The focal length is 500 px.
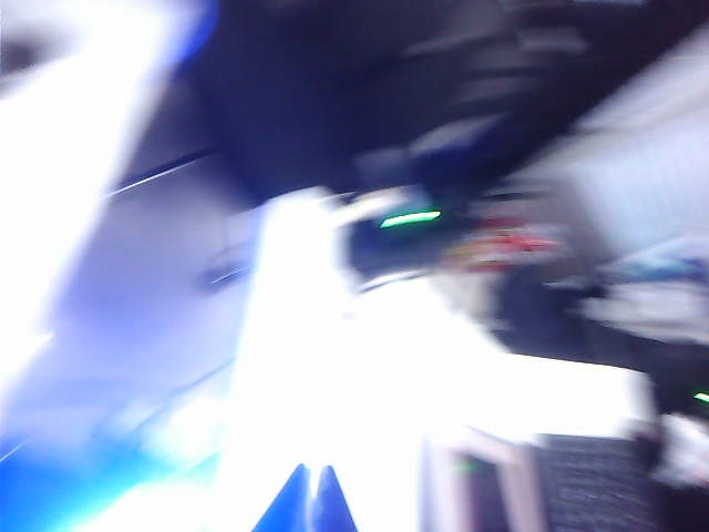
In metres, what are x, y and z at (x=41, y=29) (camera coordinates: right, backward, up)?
(-0.183, -0.285, 0.135)

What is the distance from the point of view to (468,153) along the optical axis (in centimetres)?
34.9

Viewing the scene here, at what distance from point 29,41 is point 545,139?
0.998 feet

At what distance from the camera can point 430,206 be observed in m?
0.373

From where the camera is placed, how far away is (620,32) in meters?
0.276

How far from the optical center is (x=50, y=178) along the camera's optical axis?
270mm

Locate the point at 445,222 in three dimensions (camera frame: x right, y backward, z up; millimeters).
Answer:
(61, -371, 33)

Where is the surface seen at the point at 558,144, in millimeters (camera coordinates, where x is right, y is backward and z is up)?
(122, -317, 77)

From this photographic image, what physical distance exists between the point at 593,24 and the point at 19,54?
1.041ft

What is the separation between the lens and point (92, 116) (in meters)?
0.302

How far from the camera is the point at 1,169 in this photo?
0.248 m

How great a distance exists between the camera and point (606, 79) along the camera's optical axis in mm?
286

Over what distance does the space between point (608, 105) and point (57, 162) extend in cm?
31.2

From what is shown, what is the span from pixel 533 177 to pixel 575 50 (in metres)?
0.083

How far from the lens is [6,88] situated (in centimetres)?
26.0

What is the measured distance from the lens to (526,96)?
12.41 inches
